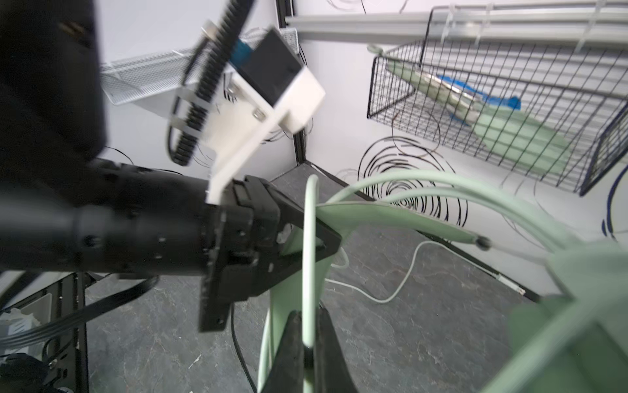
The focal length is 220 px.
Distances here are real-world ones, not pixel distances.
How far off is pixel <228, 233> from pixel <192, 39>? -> 0.604 metres
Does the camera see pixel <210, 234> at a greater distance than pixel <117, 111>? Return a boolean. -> False
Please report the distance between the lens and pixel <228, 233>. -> 0.099 metres
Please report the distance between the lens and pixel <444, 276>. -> 0.479 metres
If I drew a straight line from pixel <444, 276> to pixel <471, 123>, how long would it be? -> 0.344 metres
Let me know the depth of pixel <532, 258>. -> 0.441 metres
